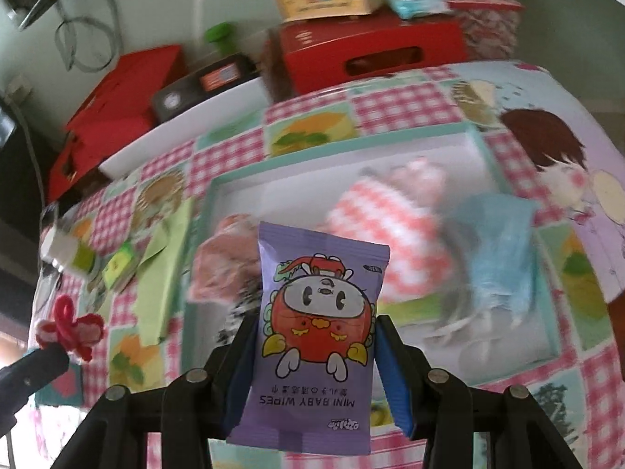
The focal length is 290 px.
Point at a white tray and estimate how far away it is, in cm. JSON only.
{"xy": [346, 161], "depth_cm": 28.6}
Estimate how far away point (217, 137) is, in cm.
39.1
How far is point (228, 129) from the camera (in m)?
0.392
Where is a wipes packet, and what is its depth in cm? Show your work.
Location: (316, 328)
Edge pixels: (256, 334), (374, 352)
Size in pixels = sqrt((374 - 256)^2 + (352 - 334)^2) = 119 px
True size ≈ 4.5 cm
Depth = focal length * true size / size in pixels = 290 * 4.5 / 119 = 11.0 cm
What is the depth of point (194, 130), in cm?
44.6
